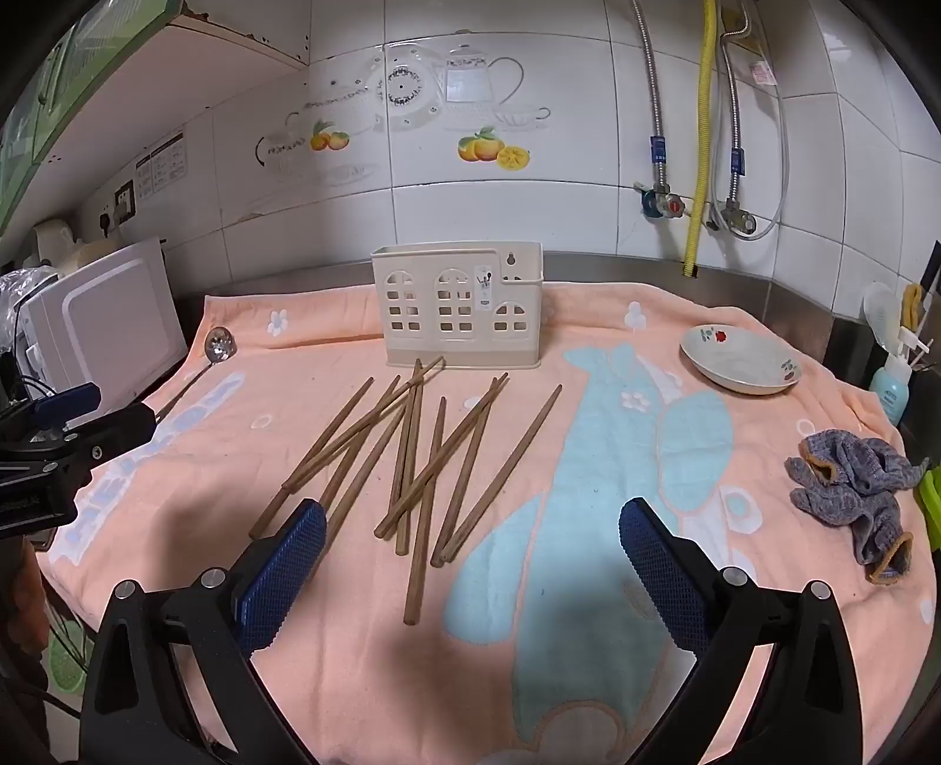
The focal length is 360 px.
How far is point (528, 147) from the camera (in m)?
0.411
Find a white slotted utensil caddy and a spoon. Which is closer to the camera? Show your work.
White slotted utensil caddy: at (465, 303), depth ≈ 39.0 cm
Spoon: at (220, 346), depth ≈ 50.9 cm
Depths: 39.0 < 50.9
Answer: white slotted utensil caddy
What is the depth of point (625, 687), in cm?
13.2
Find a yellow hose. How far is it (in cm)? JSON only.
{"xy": [697, 210], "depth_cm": 41.1}
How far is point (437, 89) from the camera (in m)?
0.367
